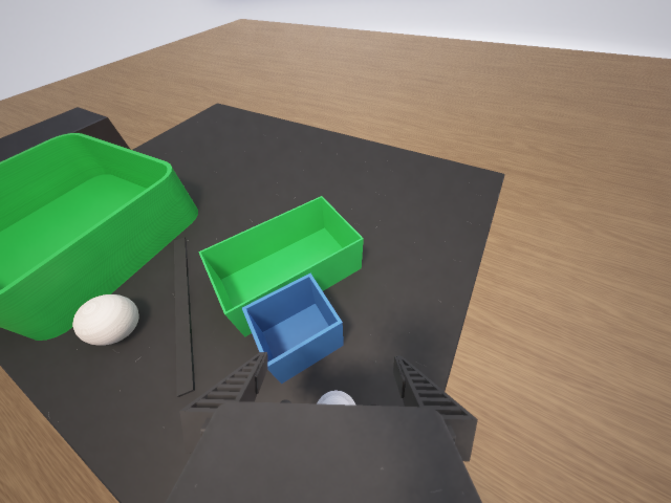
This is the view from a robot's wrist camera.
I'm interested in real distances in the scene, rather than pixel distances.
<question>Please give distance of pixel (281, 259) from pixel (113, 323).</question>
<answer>199 mm.</answer>
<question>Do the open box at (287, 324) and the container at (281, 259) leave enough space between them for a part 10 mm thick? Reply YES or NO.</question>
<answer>NO.</answer>
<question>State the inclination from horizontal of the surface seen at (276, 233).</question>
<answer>90 degrees.</answer>
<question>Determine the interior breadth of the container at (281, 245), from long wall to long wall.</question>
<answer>92 mm.</answer>
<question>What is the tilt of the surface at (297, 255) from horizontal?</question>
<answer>0 degrees.</answer>
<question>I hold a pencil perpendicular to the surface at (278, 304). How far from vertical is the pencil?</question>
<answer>90 degrees.</answer>
